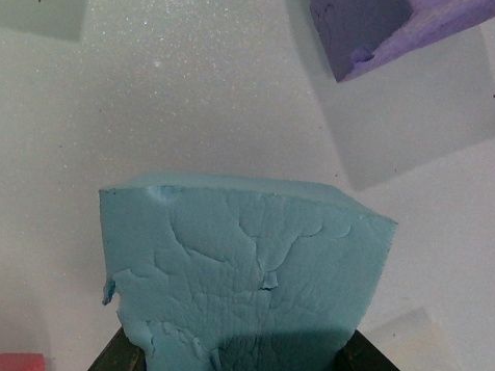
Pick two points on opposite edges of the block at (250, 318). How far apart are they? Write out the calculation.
True size: about 4.5 cm
Edge pixels: (119, 318), (361, 318)
Size in pixels = 361 - 119 = 242 px
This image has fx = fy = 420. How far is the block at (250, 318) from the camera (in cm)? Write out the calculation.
Depth = focal length * true size / size in pixels = 420 * 4.5 / 242 = 7.8 cm
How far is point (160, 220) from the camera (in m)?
0.073
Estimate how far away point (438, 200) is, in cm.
14.2
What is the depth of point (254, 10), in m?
0.136
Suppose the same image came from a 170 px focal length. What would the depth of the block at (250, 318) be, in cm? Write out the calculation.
Depth = focal length * true size / size in pixels = 170 * 4.5 / 242 = 3.2 cm
